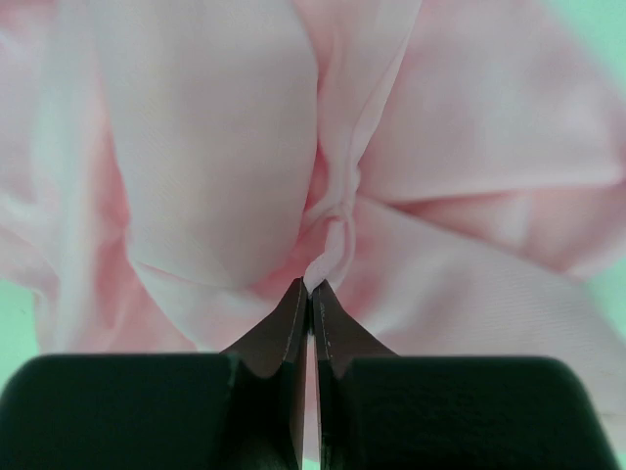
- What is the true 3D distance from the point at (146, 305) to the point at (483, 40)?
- Looks like 0.21 m.
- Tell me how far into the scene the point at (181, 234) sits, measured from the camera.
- About 0.16 m from the camera.
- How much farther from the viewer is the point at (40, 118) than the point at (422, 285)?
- Around 0.03 m deeper.
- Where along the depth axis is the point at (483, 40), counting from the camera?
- Depth: 0.16 m.
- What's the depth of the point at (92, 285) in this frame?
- Looks like 0.20 m.
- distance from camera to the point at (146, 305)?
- Estimated at 0.21 m.
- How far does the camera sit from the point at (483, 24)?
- 0.16 m, roughly.
